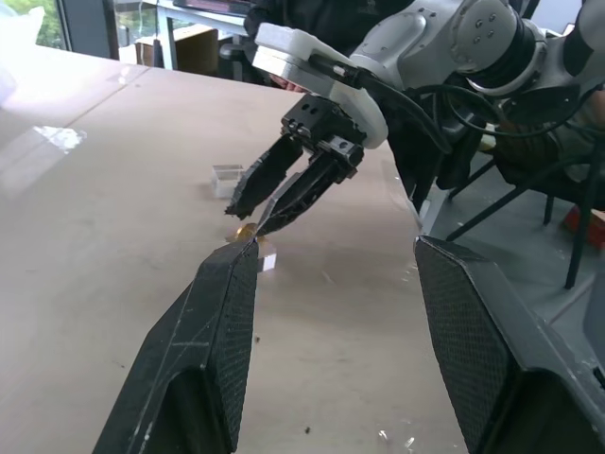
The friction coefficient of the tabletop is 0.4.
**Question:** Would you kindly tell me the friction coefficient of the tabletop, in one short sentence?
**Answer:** The tabletop's friction coefficient is 0.4.

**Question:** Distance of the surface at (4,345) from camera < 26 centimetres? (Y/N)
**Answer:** Y

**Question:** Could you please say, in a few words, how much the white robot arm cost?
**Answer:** Sorry, the photo can't show its price.

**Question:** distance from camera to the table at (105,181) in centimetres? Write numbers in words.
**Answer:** Thirty-three centimetres

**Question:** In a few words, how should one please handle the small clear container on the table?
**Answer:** Grip it gently by its sides.

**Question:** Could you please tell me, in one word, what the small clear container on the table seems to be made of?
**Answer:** Plastic

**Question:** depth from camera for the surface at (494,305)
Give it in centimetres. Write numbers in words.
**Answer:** Six centimetres

